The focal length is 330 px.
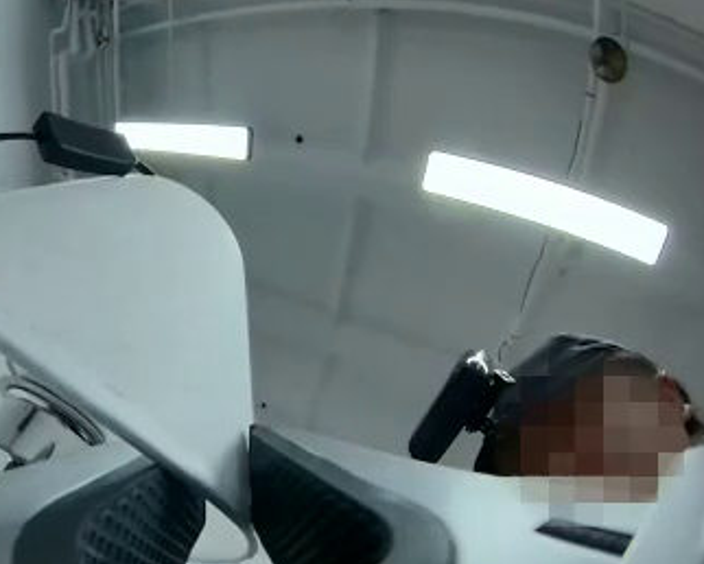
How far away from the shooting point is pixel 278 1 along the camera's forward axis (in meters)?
1.90

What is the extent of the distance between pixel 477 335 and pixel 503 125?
5.146 ft

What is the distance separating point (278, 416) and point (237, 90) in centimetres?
350.9

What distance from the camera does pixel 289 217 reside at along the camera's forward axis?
9.154ft

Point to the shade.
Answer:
(132, 289)

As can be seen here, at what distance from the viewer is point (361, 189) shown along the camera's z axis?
100.70 inches

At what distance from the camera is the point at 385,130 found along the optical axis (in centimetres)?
233.4

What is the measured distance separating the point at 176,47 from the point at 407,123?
2138 millimetres

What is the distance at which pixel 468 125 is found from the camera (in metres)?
2.21

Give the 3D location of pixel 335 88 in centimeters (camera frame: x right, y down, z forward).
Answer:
(-4.1, -141.5, 226.2)

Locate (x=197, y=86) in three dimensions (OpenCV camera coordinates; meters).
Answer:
(-1.249, -1.777, 2.412)

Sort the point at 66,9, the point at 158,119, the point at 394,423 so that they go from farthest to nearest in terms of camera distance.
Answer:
the point at 394,423, the point at 158,119, the point at 66,9

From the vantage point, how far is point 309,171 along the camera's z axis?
2588 millimetres

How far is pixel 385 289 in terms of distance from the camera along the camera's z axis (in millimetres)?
2858

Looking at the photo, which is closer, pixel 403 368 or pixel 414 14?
pixel 414 14

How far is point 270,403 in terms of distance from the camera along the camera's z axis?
145.98 inches

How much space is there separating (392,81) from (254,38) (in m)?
1.13

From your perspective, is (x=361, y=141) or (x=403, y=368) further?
(x=403, y=368)
